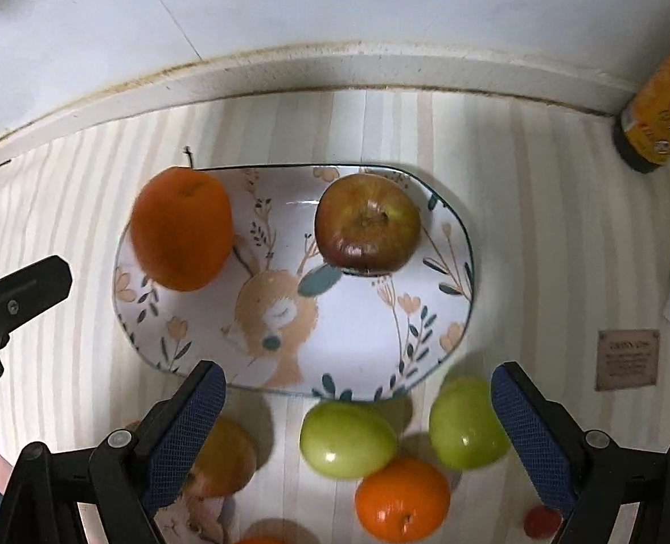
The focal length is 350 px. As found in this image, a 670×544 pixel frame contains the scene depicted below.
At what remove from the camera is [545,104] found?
251 mm

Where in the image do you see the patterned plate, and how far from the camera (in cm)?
(416, 337), 22.6 cm

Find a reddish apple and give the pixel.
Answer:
[368,223]

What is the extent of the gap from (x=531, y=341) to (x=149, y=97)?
0.41m

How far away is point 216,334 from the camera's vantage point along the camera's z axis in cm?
25.2

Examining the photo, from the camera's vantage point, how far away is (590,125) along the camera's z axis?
0.791 feet

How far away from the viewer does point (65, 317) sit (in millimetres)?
292

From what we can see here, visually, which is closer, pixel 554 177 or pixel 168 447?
pixel 168 447

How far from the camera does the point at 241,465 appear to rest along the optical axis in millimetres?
203

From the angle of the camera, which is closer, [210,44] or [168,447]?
[168,447]

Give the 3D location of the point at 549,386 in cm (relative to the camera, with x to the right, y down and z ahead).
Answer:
(15.6, 8.6, 21.5)

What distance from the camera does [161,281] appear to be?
0.22 metres

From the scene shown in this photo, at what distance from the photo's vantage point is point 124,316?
248 millimetres

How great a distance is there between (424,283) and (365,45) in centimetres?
19.3

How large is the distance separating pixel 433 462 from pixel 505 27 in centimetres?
32.8

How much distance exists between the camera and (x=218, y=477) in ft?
0.62

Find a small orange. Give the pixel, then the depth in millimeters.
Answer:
[402, 501], 177 millimeters

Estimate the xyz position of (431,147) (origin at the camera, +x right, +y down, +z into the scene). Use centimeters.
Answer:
(7.5, -9.9, 26.0)

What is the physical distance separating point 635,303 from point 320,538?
0.32 metres

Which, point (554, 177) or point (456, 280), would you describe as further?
point (554, 177)

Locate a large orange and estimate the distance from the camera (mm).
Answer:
(182, 228), 202 mm
